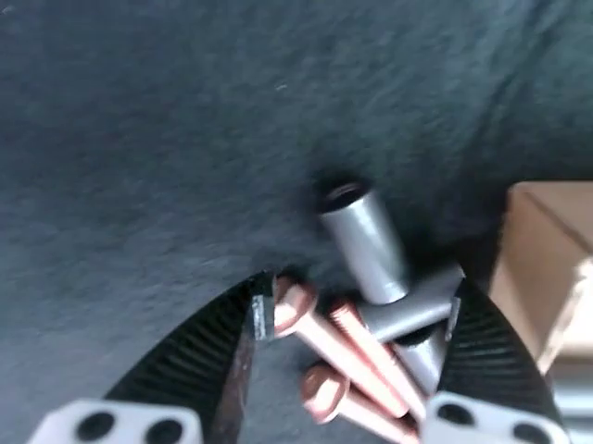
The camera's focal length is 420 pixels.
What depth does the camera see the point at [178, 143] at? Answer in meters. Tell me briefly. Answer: Looking through the camera, the point at [178, 143] is about 0.128 meters away.
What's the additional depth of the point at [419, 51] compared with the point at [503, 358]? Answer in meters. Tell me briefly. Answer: The depth of the point at [419, 51] exceeds that of the point at [503, 358] by 0.023 meters.
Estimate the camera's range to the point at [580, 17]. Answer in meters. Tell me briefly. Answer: The point at [580, 17] has a depth from the camera of 0.115 meters.
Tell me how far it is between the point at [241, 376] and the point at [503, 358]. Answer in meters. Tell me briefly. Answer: The point at [241, 376] and the point at [503, 358] are 0.061 meters apart.
